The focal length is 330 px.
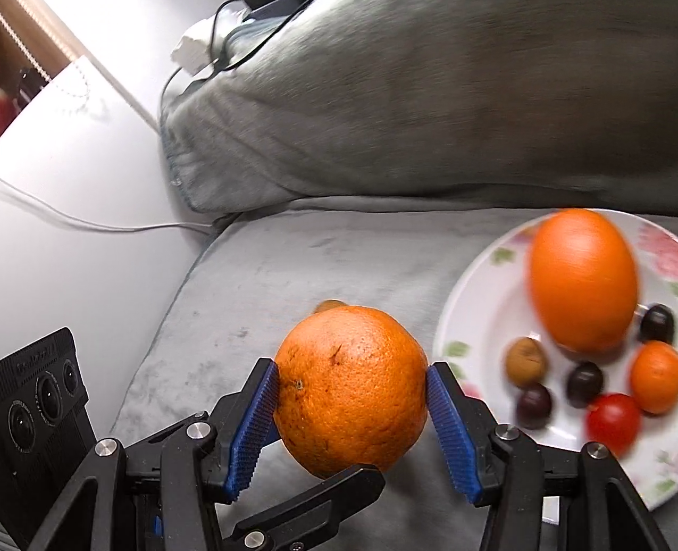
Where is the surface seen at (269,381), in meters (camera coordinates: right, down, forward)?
(-0.024, 0.037, 0.108)

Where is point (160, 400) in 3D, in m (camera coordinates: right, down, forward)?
(-0.219, 0.150, 0.336)

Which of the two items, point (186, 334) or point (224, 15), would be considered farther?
point (186, 334)

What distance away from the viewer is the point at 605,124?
0.435 feet

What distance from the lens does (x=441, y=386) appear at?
0.326 ft

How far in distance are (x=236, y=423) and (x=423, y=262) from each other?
203 millimetres

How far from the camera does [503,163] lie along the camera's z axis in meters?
0.202

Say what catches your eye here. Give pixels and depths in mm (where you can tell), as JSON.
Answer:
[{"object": "red tomato", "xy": [612, 421], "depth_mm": 97}, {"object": "brown fruit", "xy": [525, 360], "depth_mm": 147}, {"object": "cable", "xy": [79, 222]}]

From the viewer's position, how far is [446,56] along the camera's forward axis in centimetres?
15.4

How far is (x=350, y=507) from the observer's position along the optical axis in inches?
3.61

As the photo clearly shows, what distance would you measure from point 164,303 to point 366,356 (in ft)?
1.483

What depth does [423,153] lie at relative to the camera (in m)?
0.232

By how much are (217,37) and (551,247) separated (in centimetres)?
35.3

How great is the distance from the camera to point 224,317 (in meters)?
0.360

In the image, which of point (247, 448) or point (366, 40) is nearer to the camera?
point (247, 448)

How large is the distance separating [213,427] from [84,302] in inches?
17.17

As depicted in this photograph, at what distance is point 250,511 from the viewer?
0.194 m

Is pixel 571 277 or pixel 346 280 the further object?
pixel 346 280
